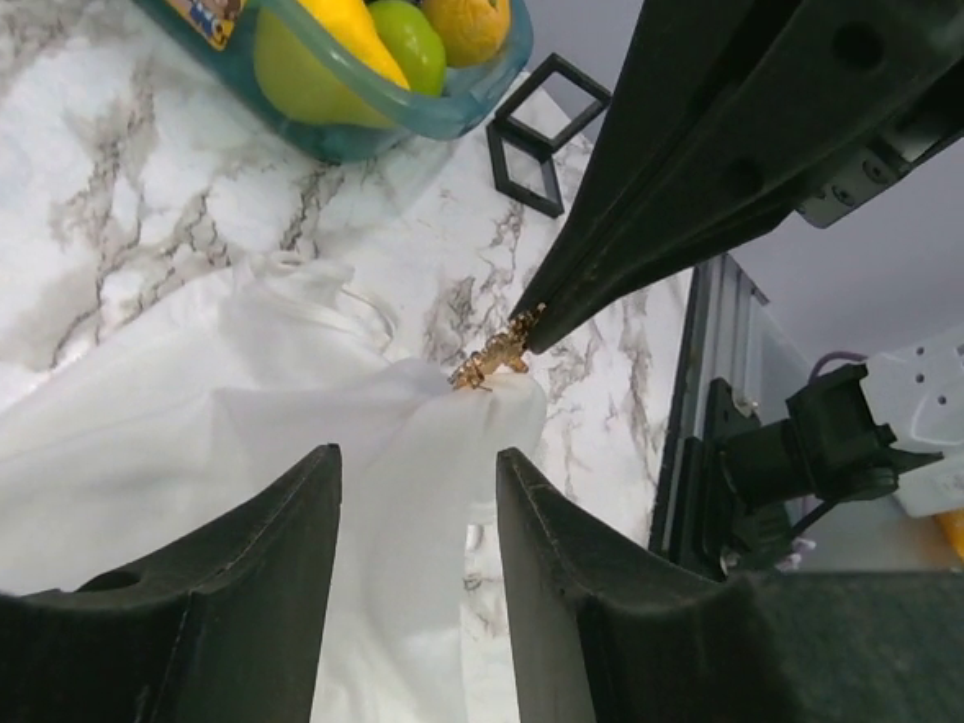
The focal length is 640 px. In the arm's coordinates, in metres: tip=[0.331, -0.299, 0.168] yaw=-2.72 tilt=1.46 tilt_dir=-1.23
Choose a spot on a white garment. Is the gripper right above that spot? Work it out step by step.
White garment: at (246, 372)
Spot straight below the gripper: (207, 589)
Error right in the picture ≈ -0.004 m
Error up in the picture ≈ 0.097 m
Picture right, in the arm's axes = (cos(yaw), sin(yaw)) = (cos(-2.72), sin(-2.72)) = (-0.912, -0.409)
Picture up, in the arm's axes = (-sin(yaw), cos(yaw)) = (0.409, -0.912)
Move = error right · picture right + error up · picture up = -0.004 · (-0.912, -0.409) + 0.097 · (0.409, -0.912) = (0.043, -0.087) m
Goal = tip + move = (0.331, -0.299) + (0.043, -0.087) = (0.374, -0.386) m
Length of the move = √(0.043² + (-0.087)²) = 0.097 m
Lined up (within 0.02 m)? 0.097 ≥ 0.02, so no
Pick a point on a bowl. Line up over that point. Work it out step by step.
Bowl: at (475, 90)
Spot straight below the gripper: (207, 589)
Error right in the picture ≈ 0.072 m
Error up in the picture ≈ 0.279 m
Picture right, in the arm's axes = (cos(yaw), sin(yaw)) = (cos(-2.72), sin(-2.72)) = (-0.912, -0.409)
Picture up, in the arm's axes = (-sin(yaw), cos(yaw)) = (0.409, -0.912)
Move = error right · picture right + error up · picture up = 0.072 · (-0.912, -0.409) + 0.279 · (0.409, -0.912) = (0.048, -0.284) m
Goal = tip + move = (0.331, -0.299) + (0.048, -0.284) = (0.379, -0.583) m
Length of the move = √(0.048² + (-0.284)²) = 0.288 m
Lined up before the move (within 0.02 m)? 0.288 ≥ 0.02, so no
